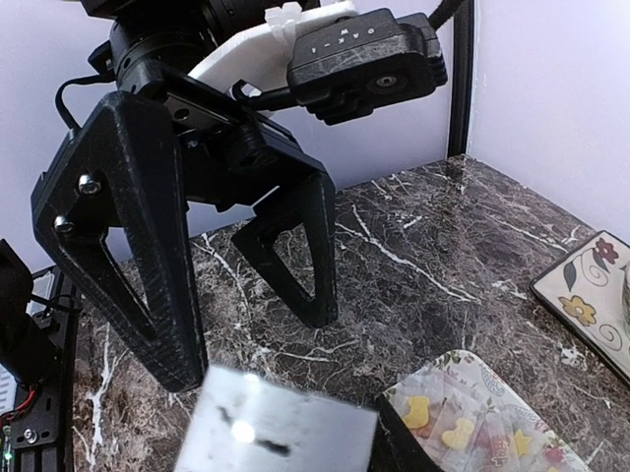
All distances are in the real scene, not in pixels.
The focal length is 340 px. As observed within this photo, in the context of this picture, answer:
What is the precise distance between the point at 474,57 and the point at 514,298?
473mm

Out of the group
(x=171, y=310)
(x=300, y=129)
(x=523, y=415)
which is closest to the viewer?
(x=171, y=310)

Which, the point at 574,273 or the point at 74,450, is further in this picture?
the point at 574,273

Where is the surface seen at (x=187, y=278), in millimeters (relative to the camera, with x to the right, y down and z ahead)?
(-30, 11, 82)

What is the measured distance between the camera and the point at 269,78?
126mm

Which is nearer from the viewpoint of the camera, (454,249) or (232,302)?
(232,302)

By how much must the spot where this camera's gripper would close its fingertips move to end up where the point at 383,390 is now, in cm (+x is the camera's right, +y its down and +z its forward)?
(6.4, 7.6, 16.2)

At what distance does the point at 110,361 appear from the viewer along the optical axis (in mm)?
295

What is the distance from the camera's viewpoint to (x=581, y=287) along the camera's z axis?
0.294 m

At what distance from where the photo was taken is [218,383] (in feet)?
0.212

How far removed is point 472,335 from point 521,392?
0.075 meters

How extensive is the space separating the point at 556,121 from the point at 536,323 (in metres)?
0.352

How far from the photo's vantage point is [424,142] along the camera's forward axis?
620 millimetres

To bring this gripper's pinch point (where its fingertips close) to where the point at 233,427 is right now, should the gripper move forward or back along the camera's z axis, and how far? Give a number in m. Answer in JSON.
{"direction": "back", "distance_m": 0.034}

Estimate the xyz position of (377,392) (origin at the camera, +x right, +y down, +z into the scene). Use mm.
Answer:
(60, 129, 256)

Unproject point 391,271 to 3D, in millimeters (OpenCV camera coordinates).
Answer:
(96, 39, 372)

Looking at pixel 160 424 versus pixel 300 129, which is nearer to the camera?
pixel 160 424

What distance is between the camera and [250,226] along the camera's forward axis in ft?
0.626

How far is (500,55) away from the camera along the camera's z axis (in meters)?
0.473

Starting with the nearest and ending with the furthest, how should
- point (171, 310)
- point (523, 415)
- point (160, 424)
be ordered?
point (171, 310), point (523, 415), point (160, 424)

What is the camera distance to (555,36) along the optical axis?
35.7cm

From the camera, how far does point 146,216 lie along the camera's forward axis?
7.6cm

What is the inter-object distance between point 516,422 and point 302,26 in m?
0.293

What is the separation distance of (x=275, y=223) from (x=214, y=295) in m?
0.216

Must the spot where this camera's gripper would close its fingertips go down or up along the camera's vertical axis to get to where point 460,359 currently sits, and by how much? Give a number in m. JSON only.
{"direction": "down", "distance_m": 0.053}

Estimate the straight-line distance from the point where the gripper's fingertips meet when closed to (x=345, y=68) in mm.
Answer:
105

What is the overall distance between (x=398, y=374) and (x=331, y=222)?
0.565 ft
